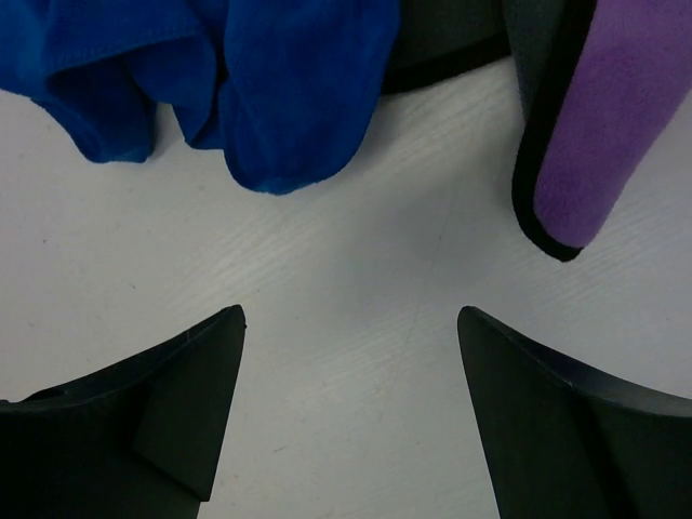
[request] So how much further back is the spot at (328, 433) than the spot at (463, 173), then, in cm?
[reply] approximately 6.4 cm
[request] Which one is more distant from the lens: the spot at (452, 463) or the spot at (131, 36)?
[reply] the spot at (452, 463)
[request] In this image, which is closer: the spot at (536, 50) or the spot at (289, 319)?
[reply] the spot at (536, 50)
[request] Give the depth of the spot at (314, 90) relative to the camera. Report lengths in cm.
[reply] approximately 18.2 cm
